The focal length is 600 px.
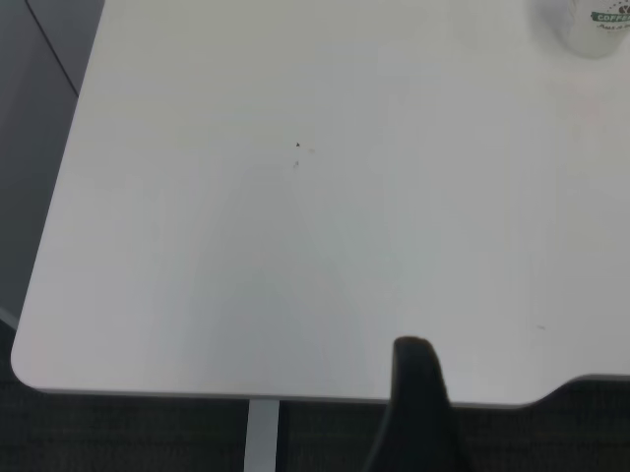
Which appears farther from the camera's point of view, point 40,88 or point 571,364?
point 40,88

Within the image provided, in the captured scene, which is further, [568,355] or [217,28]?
[217,28]

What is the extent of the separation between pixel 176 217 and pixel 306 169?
0.410ft

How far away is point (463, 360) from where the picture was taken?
0.47 m

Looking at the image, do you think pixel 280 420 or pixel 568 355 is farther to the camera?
pixel 280 420

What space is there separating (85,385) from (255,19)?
15.97 inches

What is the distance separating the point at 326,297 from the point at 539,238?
189 mm

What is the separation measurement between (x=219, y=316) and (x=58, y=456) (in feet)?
3.19

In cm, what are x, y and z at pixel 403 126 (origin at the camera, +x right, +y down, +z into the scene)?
(7.7, -11.2, 57.5)

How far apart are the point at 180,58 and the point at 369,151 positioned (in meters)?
0.23

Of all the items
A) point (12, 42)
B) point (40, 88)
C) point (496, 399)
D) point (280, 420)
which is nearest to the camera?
point (496, 399)

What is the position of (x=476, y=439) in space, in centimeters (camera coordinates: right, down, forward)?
(31.5, 39.8, 123.3)

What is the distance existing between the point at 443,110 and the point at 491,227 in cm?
13.2

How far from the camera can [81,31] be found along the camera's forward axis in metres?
1.11

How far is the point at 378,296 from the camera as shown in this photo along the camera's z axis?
496 millimetres

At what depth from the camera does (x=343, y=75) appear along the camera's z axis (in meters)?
0.61

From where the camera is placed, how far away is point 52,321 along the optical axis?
497 millimetres

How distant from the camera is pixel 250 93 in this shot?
1.963ft

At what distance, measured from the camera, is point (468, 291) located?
0.49 meters

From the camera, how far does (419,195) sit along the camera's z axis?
53.9 centimetres

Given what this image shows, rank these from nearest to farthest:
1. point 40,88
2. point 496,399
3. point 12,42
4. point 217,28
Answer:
point 496,399 < point 217,28 < point 12,42 < point 40,88

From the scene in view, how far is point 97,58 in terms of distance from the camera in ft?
2.05

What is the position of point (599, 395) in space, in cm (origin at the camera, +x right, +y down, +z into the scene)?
(57.4, 31.6, 125.7)
